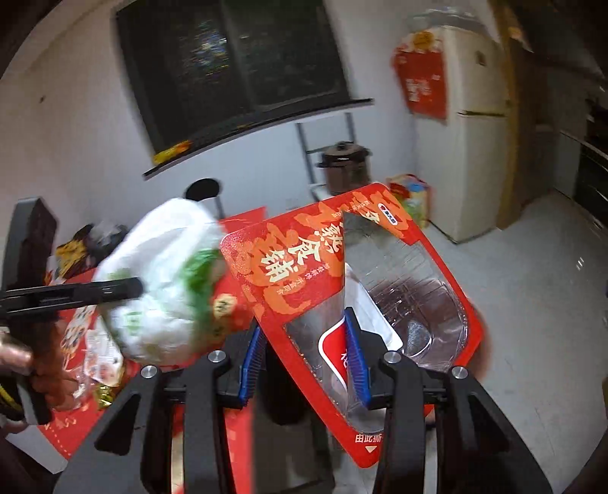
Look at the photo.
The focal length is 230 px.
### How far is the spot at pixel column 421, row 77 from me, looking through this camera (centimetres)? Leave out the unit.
95.5

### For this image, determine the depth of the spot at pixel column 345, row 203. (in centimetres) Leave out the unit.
14.1

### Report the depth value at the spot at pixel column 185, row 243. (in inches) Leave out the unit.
7.8

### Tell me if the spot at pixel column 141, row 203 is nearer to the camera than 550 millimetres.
No.

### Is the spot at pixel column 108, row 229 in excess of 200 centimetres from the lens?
No.

